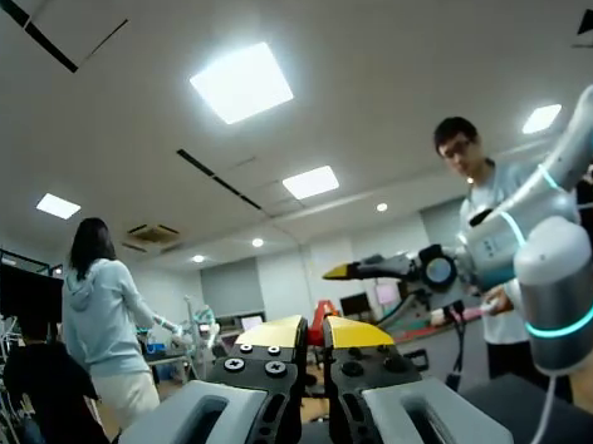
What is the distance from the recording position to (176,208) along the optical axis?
10.736ft

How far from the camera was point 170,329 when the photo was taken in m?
2.383

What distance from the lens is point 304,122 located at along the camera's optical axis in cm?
227.8

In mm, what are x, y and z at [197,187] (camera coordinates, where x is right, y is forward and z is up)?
(-1144, 2917, 383)

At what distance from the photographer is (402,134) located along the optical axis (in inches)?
107.19

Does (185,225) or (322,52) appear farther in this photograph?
(185,225)

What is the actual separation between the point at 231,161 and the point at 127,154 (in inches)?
42.27

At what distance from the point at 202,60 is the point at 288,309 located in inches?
177.35

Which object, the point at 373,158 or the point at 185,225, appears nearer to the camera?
the point at 373,158

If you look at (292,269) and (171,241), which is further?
(292,269)

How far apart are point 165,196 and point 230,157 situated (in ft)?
3.425

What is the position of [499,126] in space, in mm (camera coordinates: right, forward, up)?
(2822, 2748, 1311)

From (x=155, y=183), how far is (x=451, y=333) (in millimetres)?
3022

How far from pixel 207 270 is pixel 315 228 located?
8.645ft

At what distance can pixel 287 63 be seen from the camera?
162.4 cm

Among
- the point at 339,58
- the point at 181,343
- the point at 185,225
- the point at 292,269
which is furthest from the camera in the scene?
the point at 292,269

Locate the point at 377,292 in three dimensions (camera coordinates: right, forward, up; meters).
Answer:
(1.399, 4.419, -1.266)

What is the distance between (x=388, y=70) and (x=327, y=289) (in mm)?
4001

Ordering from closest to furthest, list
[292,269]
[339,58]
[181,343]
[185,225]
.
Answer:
[339,58], [181,343], [185,225], [292,269]

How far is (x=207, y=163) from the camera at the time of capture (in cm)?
255.5

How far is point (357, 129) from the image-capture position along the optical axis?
2519mm

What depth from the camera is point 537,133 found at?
9.868 ft

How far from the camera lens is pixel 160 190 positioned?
9.100 ft
